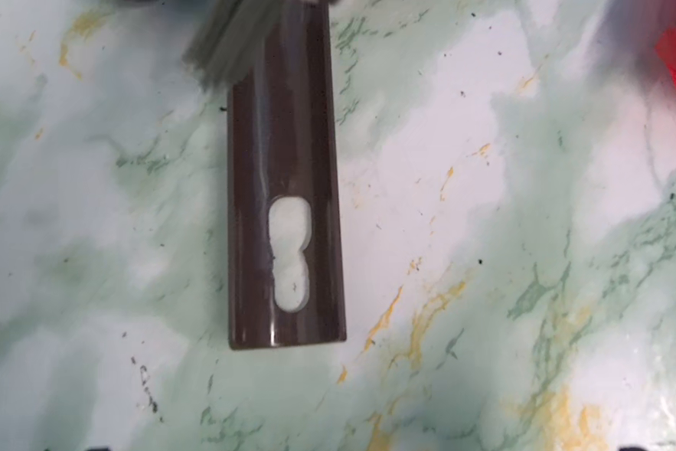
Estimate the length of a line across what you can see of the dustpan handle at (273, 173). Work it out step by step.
Actual size ≈ 3.1 cm
Edge pixels: (228, 176), (335, 170)
Size in the image = √((335 - 228)² + (176 - 170)²) = 107 px
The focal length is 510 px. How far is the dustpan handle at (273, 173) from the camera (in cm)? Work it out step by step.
Distance = focal length · actual size / size in the image = 510 · 3.1 / 107 = 14.8 cm
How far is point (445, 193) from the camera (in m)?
0.151
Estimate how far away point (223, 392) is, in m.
0.138
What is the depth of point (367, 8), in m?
0.168
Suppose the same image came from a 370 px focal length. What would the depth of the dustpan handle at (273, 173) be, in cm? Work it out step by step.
Distance = focal length · actual size / size in the image = 370 · 3.1 / 107 = 10.7 cm
